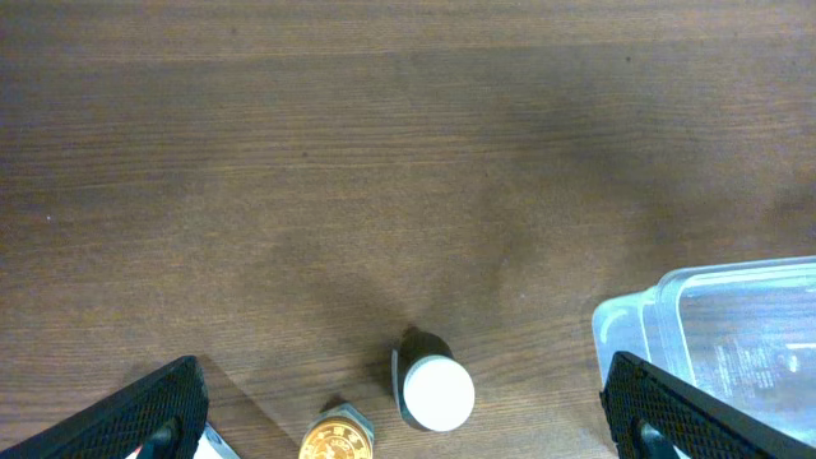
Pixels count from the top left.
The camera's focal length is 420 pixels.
> If the image were cropped to keep only x < width / 2, would the part of the container at (721, 324) be cut out?
A) no
B) yes
B)
> Someone sees this photo directly on a screen. Which half, right or left, should they look at to find the part of the container at (721, 324)?
A) left
B) right
B)
